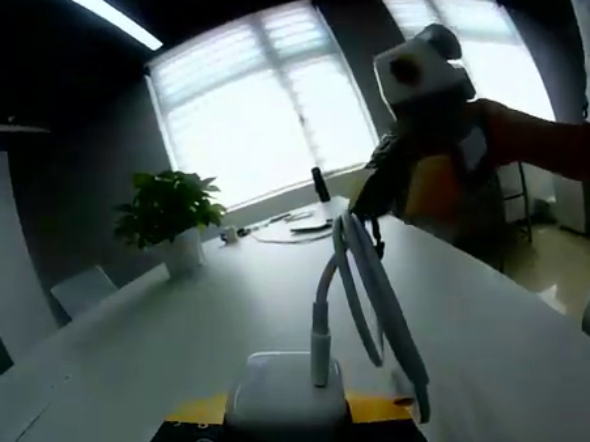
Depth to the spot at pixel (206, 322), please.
About 0.358 m.
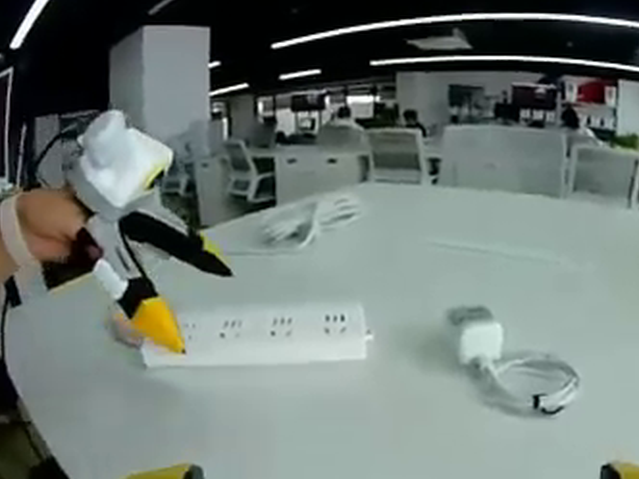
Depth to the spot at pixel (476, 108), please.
About 4.803 m.
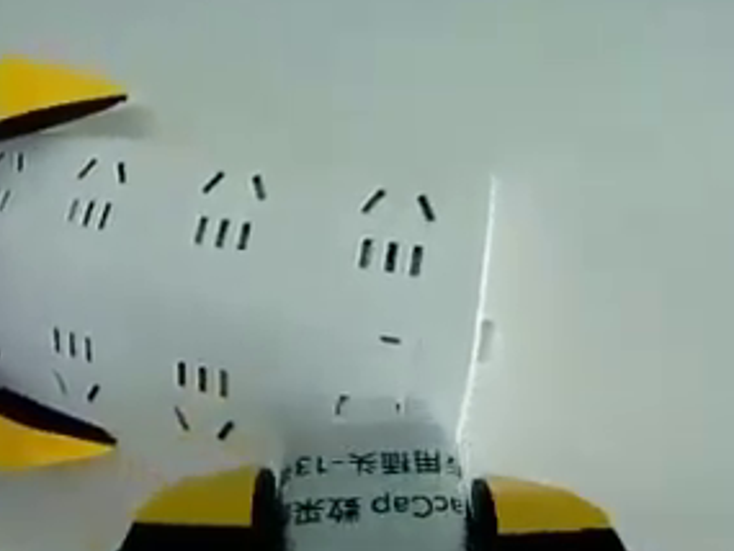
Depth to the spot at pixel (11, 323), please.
About 0.148 m.
